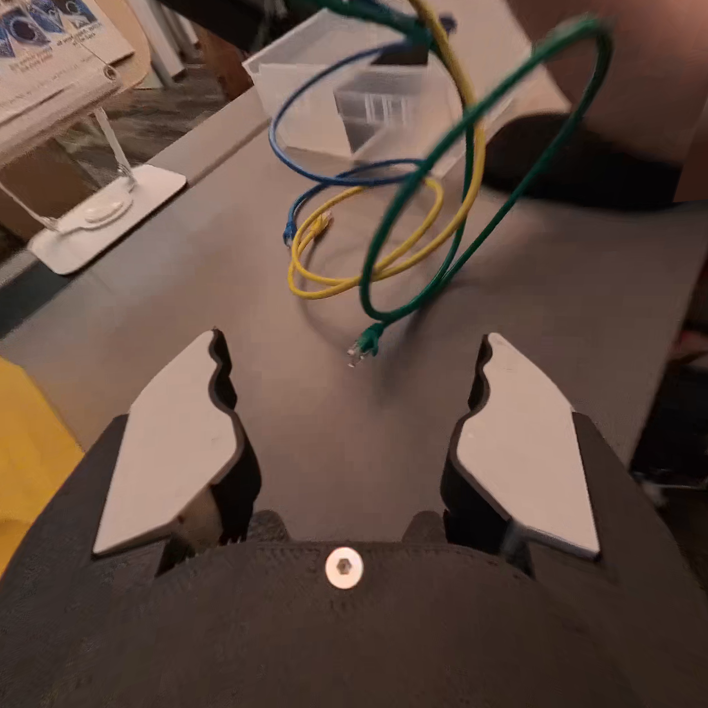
- point [287, 273] depth: 32.7 centimeters
- closest to lens, point [51, 379] or the green plug located at [364, 341]: The green plug located at [364, 341]
- line length point [51, 379] to the green plug located at [364, 341]: 33.5 centimeters
- closer one (point [145, 104], point [452, 525]): Point [452, 525]
- point [510, 321] range from camera: 24.1 centimeters
